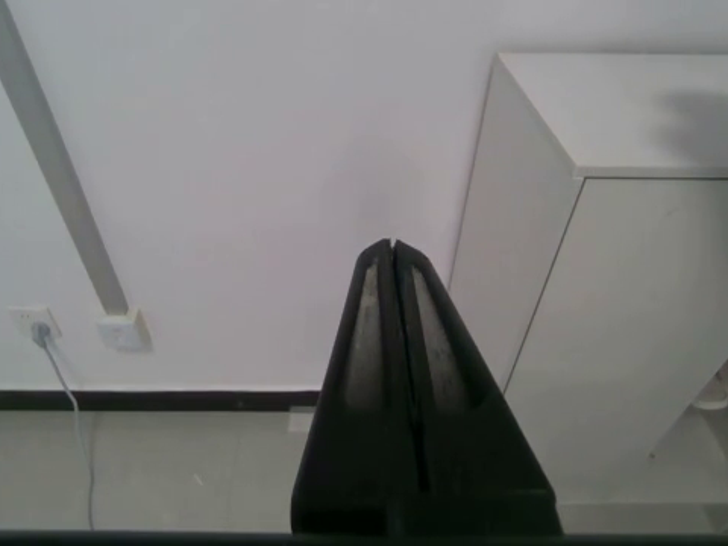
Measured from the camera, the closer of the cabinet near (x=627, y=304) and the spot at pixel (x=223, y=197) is the cabinet near (x=627, y=304).
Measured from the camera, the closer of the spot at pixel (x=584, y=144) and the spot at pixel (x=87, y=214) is the spot at pixel (x=584, y=144).
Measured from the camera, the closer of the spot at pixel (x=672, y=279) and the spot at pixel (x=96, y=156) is the spot at pixel (x=672, y=279).
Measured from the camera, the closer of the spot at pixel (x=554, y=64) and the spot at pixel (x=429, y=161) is the spot at pixel (x=554, y=64).
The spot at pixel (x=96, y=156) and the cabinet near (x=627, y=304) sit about 0.593 m from each other.
